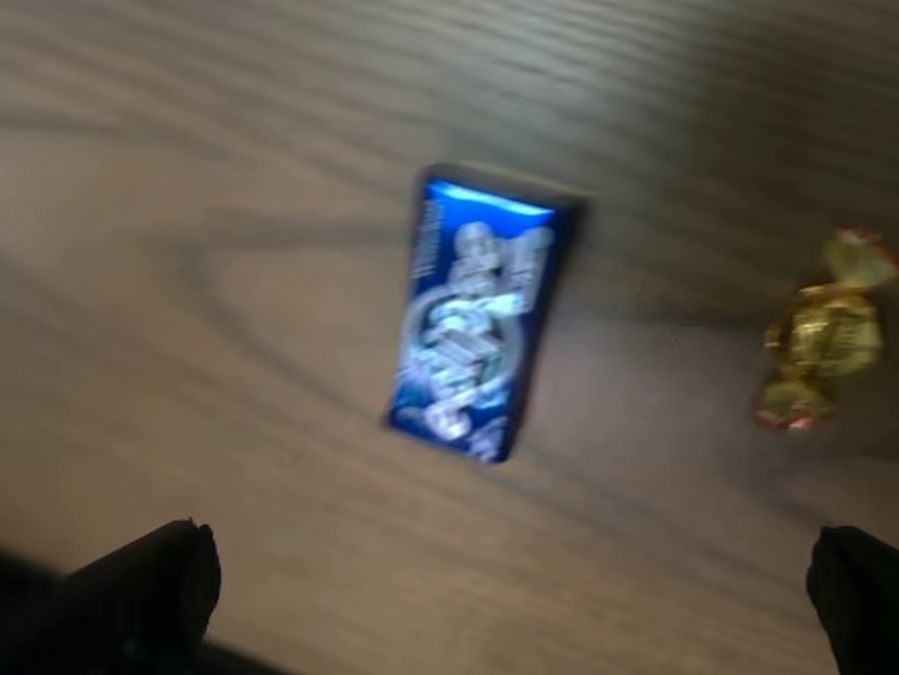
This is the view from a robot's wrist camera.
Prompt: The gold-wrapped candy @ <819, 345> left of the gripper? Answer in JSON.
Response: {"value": false}

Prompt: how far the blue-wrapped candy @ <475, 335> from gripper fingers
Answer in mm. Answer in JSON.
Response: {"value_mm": 80}

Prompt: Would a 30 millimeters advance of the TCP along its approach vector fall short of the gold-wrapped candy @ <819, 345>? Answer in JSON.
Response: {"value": true}

